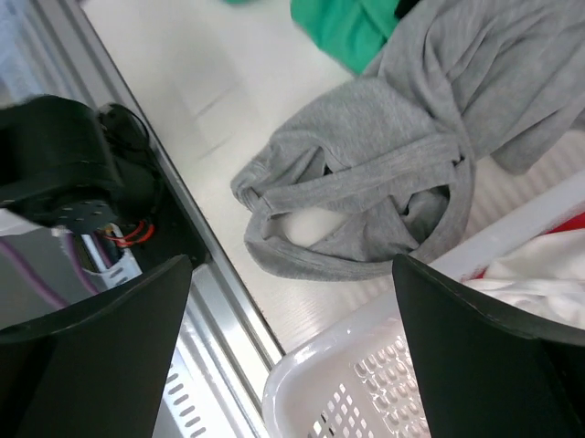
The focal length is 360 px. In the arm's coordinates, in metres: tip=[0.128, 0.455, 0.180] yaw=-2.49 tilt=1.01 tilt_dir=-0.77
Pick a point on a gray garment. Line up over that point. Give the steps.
Gray garment: at (473, 79)
Spot straight below the gripper: (336, 263)
Gap right in the picture ~ 0.110 m
Gap up in the picture ~ 0.138 m
Picture right, in the arm's axes = (cos(yaw), sin(yaw)) = (cos(-2.49), sin(-2.49)) = (-0.795, -0.606)
Picture up, in the arm's axes = (-sin(yaw), cos(yaw)) = (0.606, -0.795)
Move = gap right * picture right + gap up * picture up = 0.110 * (-0.795, -0.606) + 0.138 * (0.606, -0.795) = (-0.004, -0.176) m
Goal = tip + move = (0.128, 0.455) + (-0.004, -0.176) = (0.124, 0.279) m
Length of the move = sqrt((-0.004)**2 + (-0.176)**2) = 0.176 m
Lined up before moving (within 0.02 m)? 0.176 >= 0.02, so no
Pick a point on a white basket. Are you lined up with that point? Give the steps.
White basket: at (330, 388)
Spot straight below the gripper: (336, 263)
Gap right in the picture ~ -0.002 m
Gap up in the picture ~ -0.094 m
Picture right, in the arm's axes = (cos(yaw), sin(yaw)) = (cos(-2.49), sin(-2.49)) = (-0.795, -0.606)
Picture up, in the arm's axes = (-sin(yaw), cos(yaw)) = (0.606, -0.795)
Move = gap right * picture right + gap up * picture up = -0.002 * (-0.795, -0.606) + (-0.094) * (0.606, -0.795) = (-0.055, 0.076) m
Goal = tip + move = (0.128, 0.455) + (-0.055, 0.076) = (0.073, 0.531) m
Length of the move = sqrt((-0.055)**2 + 0.076**2) = 0.094 m
Lined up (within 0.02 m)? 0.094 >= 0.02, so no
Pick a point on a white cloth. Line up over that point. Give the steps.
White cloth: at (539, 278)
Spot straight below the gripper: (336, 263)
Gap right in the picture ~ 0.128 m
Gap up in the picture ~ -0.008 m
Picture right, in the arm's axes = (cos(yaw), sin(yaw)) = (cos(-2.49), sin(-2.49)) = (-0.795, -0.606)
Picture up, in the arm's axes = (-sin(yaw), cos(yaw)) = (0.606, -0.795)
Move = gap right * picture right + gap up * picture up = 0.128 * (-0.795, -0.606) + (-0.008) * (0.606, -0.795) = (-0.107, -0.071) m
Goal = tip + move = (0.128, 0.455) + (-0.107, -0.071) = (0.021, 0.384) m
Length of the move = sqrt((-0.107)**2 + (-0.071)**2) = 0.128 m
Lined up before moving (within 0.02 m)? 0.128 >= 0.02, so no
